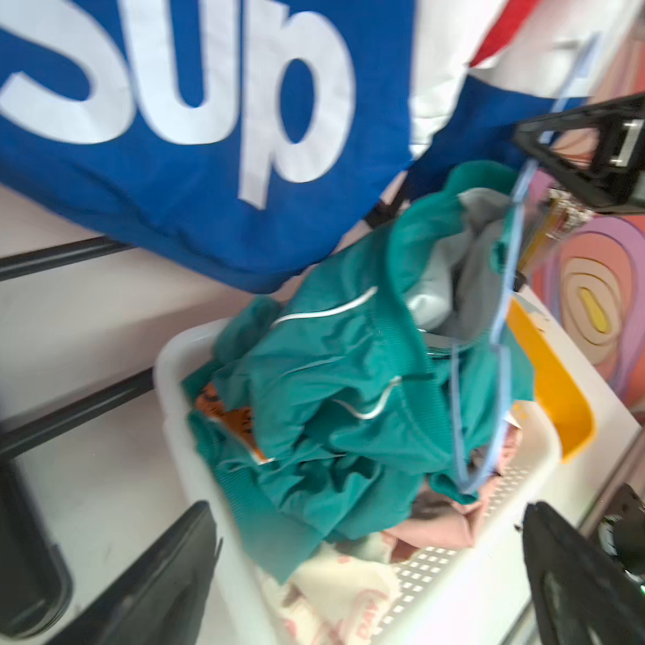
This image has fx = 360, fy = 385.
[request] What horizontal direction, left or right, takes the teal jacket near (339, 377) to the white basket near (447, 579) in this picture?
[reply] right
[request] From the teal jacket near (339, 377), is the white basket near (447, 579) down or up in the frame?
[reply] down
